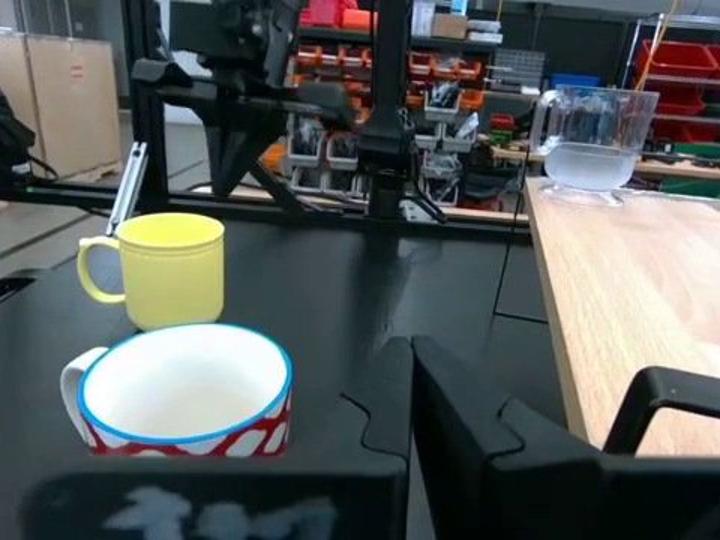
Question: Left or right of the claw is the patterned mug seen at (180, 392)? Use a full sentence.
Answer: The patterned mug seen at (180, 392) lies to the gripper's left.

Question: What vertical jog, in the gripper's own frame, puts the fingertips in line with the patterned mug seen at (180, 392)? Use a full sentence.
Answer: For the arm to point straight at the patterned mug seen at (180, 392), its up/down shift in gripper coordinates is 0.078 m down.

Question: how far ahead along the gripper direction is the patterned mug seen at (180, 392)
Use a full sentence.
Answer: The axial distance from the jaws to the patterned mug seen at (180, 392) is 0.098 m.

